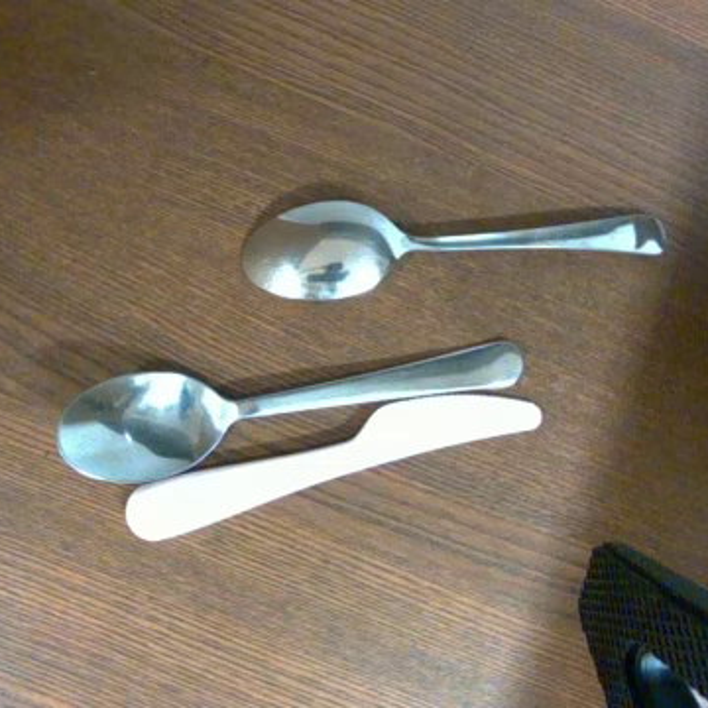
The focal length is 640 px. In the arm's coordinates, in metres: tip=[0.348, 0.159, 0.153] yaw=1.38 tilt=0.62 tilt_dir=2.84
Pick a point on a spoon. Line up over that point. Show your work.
Spoon: pixel (146, 423)
Where the gripper would land: (250, 505)
Gap right in the image ≈ -0.040 m
Gap up in the image ≈ 0.031 m
Image right, in the arm's axes = (cos(yaw), sin(yaw)) = (cos(1.38), sin(1.38)) = (0.190, 0.982)
Image up, in the arm's axes = (-sin(yaw), cos(yaw)) = (-0.982, 0.190)
Move = gap right × image right + gap up × image up = -0.040 × (0.190, 0.982) + 0.031 × (-0.982, 0.190) = (-0.038, -0.033) m
Goal = tip + move = (0.348, 0.159) + (-0.038, -0.033) = (0.310, 0.126) m
Distance to move = √((-0.038)² + (-0.033)²) = 0.050 m
Lined up before the move (within 0.02 m)? 0.050 ≥ 0.02, so no
